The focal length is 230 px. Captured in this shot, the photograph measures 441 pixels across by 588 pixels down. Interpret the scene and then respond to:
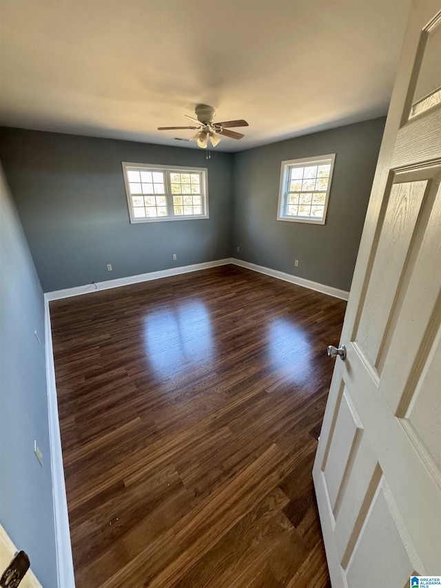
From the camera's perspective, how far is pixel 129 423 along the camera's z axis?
5.87 feet

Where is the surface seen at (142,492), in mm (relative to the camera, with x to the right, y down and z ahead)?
(-450, 1153, 1360)

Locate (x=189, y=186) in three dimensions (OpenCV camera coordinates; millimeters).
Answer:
(-661, -2267, 4938)

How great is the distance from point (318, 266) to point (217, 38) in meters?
3.37

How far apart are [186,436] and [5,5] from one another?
8.86ft

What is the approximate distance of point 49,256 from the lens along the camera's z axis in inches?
150

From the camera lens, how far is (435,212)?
0.51m

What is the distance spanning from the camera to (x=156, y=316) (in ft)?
11.1

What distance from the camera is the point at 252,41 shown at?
1543 millimetres

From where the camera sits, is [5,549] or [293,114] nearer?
[5,549]

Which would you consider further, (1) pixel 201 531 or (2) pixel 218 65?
(2) pixel 218 65

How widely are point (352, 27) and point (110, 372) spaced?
125 inches

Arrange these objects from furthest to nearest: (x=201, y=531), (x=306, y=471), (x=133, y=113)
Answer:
(x=133, y=113) > (x=306, y=471) > (x=201, y=531)

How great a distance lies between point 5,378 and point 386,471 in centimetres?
138

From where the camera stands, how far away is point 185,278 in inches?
193

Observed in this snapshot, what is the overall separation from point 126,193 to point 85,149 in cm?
82

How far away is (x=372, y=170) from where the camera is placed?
125 inches

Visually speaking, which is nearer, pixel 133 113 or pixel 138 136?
pixel 133 113

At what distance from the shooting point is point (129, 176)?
421cm

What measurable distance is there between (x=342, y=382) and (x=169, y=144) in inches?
186

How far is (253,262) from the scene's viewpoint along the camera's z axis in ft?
17.8

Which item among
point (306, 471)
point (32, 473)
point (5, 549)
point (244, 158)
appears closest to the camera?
point (5, 549)

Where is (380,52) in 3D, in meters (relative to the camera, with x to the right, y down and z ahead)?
(1.13, -1.71, 1.65)
